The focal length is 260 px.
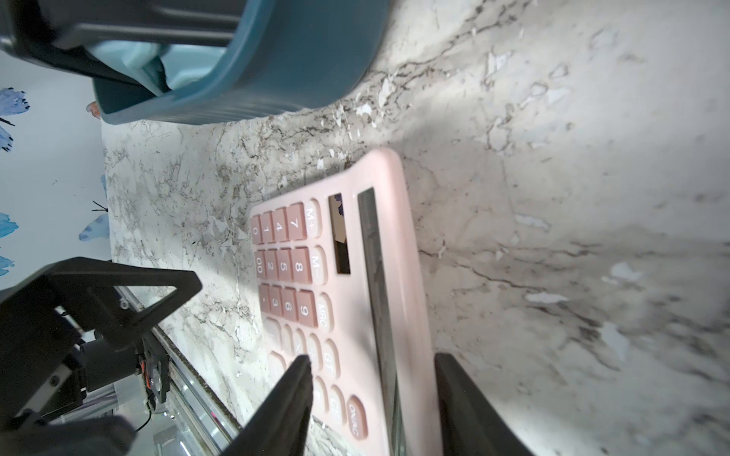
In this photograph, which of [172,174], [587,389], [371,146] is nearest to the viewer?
[587,389]

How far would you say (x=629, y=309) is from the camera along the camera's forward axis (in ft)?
0.259

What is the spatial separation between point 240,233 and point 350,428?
0.161 meters

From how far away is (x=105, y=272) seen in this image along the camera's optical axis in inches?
6.10

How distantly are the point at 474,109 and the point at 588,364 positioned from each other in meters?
0.093

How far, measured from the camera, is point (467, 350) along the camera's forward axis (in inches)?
4.31

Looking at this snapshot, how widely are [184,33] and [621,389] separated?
7.48 inches

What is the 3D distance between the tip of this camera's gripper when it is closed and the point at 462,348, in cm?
4.4

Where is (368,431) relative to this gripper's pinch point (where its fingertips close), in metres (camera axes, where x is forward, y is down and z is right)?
(0.013, 0.030, 0.000)

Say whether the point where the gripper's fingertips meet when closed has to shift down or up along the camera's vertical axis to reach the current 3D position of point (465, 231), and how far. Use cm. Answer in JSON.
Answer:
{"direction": "up", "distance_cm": 4.9}

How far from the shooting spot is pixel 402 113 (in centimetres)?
11.8

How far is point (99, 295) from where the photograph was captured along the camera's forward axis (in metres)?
0.158

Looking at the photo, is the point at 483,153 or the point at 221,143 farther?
the point at 221,143

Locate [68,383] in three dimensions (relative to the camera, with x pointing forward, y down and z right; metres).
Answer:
(0.155, 0.089, -0.181)

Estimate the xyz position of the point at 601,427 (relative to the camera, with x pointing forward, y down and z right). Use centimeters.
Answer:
(8.5, 6.3, 7.8)

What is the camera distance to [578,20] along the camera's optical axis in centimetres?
8.0

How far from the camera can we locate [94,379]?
33.9 centimetres

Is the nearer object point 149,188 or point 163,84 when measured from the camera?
point 163,84

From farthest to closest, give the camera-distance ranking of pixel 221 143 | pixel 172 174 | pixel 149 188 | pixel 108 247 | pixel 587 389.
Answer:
pixel 108 247
pixel 149 188
pixel 172 174
pixel 221 143
pixel 587 389

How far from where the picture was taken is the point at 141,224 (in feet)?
1.258

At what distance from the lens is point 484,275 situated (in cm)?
10.3

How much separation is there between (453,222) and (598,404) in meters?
0.074

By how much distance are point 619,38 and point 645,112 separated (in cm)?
2.2

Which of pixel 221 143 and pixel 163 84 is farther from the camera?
pixel 221 143

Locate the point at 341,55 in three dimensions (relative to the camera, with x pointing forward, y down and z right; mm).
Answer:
(104, -65, -10)

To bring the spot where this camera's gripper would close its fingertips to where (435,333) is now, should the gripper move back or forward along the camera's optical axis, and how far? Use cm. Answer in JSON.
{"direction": "forward", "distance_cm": 2.2}

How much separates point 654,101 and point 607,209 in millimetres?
30
